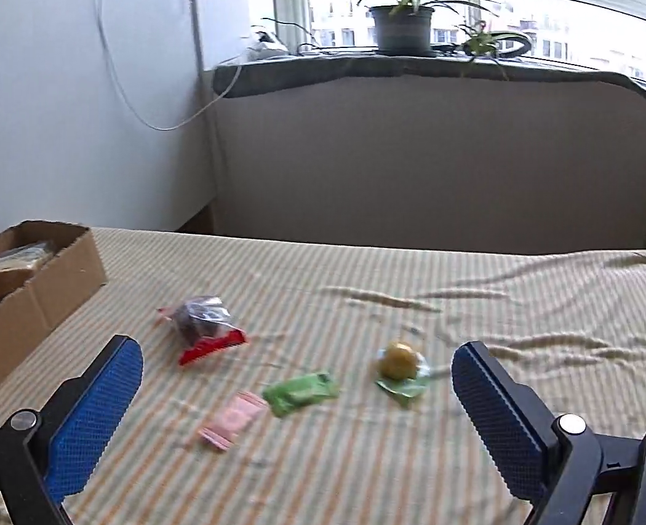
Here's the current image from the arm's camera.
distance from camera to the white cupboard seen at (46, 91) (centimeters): 37.7
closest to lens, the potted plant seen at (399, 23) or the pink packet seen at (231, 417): pink packet
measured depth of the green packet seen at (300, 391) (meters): 0.239
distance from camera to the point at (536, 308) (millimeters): 293
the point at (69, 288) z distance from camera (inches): 11.8
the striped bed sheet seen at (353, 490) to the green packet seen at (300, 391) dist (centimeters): 7.9
